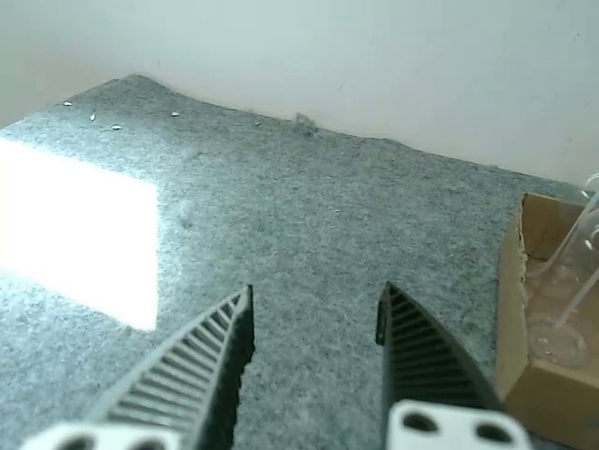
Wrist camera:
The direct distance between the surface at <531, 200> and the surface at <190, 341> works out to 29.0 centimeters.
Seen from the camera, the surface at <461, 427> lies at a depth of 7.1 centimeters.
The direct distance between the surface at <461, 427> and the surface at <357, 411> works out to 17.2 centimeters.
